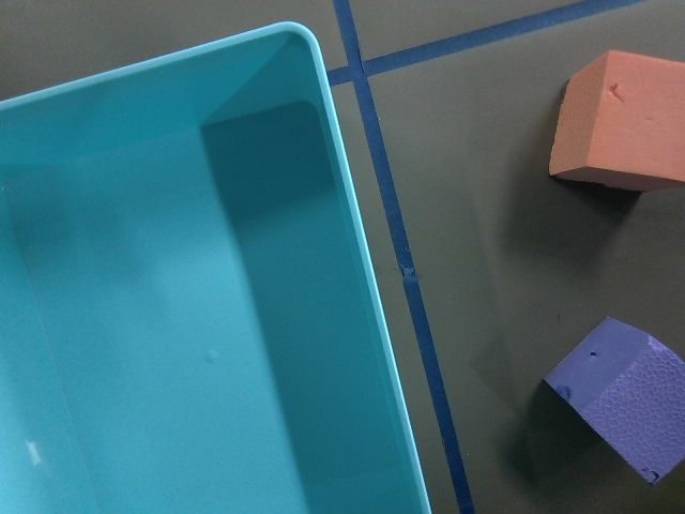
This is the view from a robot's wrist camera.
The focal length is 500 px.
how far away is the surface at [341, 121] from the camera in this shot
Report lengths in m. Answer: approx. 0.323 m
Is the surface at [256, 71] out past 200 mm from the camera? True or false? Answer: true
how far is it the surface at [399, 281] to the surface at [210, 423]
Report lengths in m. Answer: approx. 0.165 m
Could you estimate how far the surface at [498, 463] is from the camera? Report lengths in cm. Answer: approx. 34.2 cm
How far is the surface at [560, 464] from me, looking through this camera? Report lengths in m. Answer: approx. 0.340 m
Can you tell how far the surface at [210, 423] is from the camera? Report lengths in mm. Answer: approx. 346 mm
